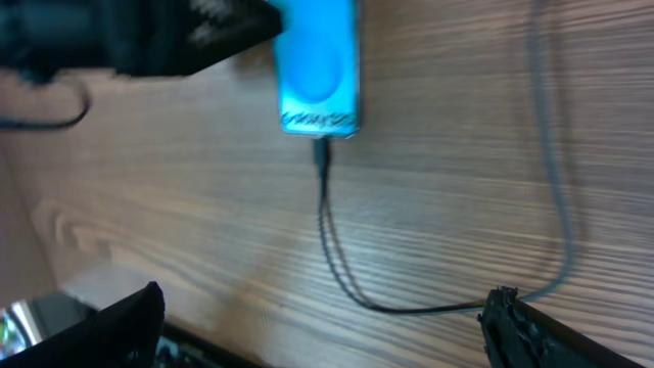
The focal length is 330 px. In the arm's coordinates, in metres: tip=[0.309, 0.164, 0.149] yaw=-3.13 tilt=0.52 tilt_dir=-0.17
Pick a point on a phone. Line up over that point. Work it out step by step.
Phone: at (317, 45)
Going straight down, the gripper lands at: (439, 166)
Error right in the image: about -0.092 m
Error up in the image: about 0.079 m
Image right, in the arm's axes = (cos(yaw), sin(yaw)) = (cos(-3.13), sin(-3.13)) = (-1.000, -0.012)
Image up, in the arm's axes = (-sin(yaw), cos(yaw)) = (0.012, -1.000)
Move = error right * image right + error up * image up = -0.092 * (-1.000, -0.012) + 0.079 * (0.012, -1.000) = (0.093, -0.078) m
New position = tip + move = (0.309, 0.164) + (0.093, -0.078) = (0.402, 0.086) m
Length of the move = sqrt(0.093^2 + (-0.078)^2) = 0.121 m
Lined up before the move (within 0.02 m)? 0.121 >= 0.02, so no
